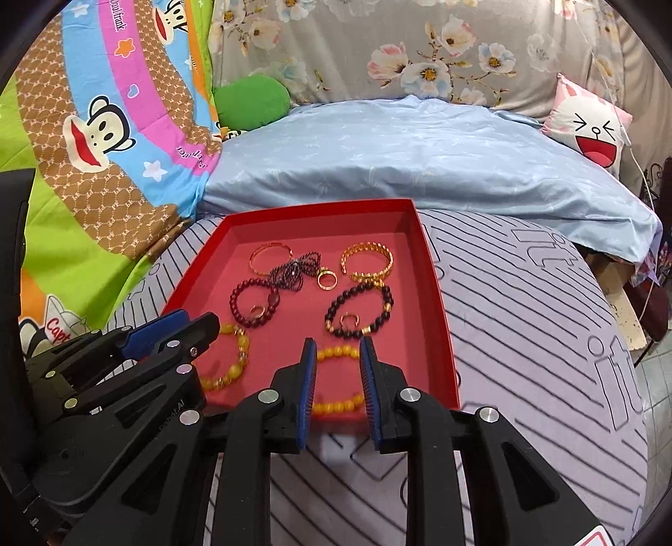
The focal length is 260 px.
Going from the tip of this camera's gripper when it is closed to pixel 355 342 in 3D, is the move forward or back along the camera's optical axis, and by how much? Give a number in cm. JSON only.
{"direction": "forward", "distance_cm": 8.5}

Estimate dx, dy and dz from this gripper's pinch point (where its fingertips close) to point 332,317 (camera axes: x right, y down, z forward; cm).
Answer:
(-0.6, -0.5, 10.4)

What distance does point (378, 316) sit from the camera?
0.759ft

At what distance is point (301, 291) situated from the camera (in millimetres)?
268

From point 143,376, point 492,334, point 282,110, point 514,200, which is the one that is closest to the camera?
point 143,376

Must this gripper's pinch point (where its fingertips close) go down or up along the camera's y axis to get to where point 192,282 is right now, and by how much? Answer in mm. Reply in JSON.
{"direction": "up", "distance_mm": 37}

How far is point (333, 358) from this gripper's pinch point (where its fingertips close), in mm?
80

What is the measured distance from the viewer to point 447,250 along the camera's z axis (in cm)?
28.2

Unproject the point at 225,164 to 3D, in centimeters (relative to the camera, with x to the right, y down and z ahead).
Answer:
(-27.3, -28.8, 54.3)

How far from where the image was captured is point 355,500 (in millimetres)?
126

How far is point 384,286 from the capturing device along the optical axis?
248 mm

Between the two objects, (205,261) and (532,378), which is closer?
(532,378)

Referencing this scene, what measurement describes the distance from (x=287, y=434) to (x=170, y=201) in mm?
525

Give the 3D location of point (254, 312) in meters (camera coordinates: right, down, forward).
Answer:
(-0.084, 0.031, 0.254)

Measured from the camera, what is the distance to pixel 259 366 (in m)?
0.209

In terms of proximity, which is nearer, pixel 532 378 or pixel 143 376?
pixel 143 376

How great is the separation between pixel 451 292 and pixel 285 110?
109.2 centimetres

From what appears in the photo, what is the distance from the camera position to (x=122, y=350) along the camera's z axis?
0.102 m

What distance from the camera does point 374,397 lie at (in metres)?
0.080

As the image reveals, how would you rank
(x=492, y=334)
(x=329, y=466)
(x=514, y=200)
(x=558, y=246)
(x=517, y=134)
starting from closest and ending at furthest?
(x=329, y=466)
(x=492, y=334)
(x=558, y=246)
(x=514, y=200)
(x=517, y=134)

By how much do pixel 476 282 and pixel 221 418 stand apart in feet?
0.829

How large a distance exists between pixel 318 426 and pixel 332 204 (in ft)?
0.779

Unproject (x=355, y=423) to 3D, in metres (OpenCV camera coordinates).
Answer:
(0.010, 0.080, 0.132)

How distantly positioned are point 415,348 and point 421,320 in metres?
0.030

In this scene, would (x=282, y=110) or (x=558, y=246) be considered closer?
(x=558, y=246)

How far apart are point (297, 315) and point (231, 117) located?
955mm

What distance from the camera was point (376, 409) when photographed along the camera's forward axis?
75mm
